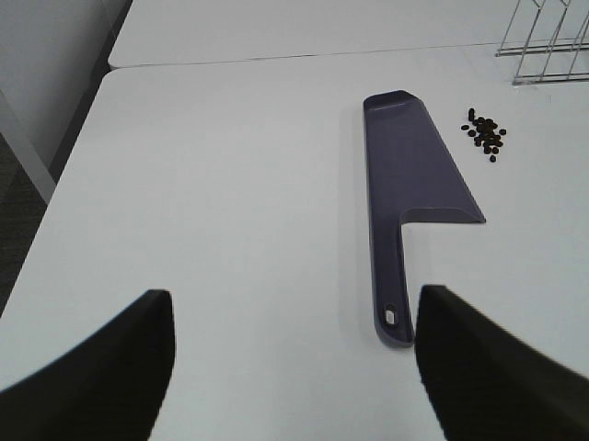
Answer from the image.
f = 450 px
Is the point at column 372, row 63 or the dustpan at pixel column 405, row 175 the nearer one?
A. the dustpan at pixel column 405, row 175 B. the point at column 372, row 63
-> A.
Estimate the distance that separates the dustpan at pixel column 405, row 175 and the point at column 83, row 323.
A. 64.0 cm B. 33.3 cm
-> B.
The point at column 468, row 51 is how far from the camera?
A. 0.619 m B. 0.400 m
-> A.
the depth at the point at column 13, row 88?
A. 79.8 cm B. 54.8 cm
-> B.
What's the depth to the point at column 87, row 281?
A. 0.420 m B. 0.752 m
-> A.
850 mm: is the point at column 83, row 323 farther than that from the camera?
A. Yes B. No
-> B.
